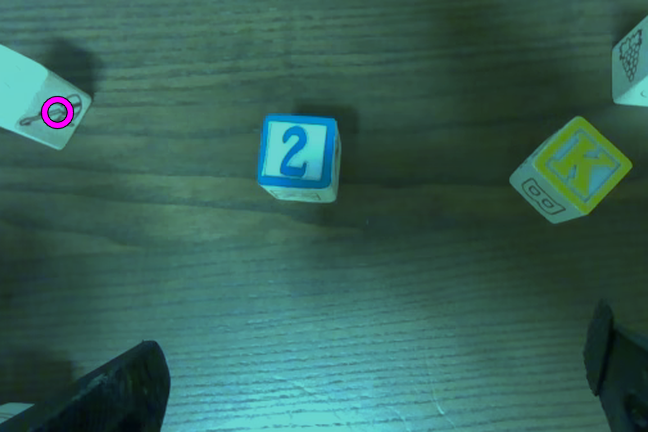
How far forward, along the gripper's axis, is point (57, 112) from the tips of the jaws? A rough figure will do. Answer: 11 centimetres.
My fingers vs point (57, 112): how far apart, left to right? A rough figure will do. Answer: 14 centimetres left.
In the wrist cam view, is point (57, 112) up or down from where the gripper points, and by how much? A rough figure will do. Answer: 4 centimetres up.
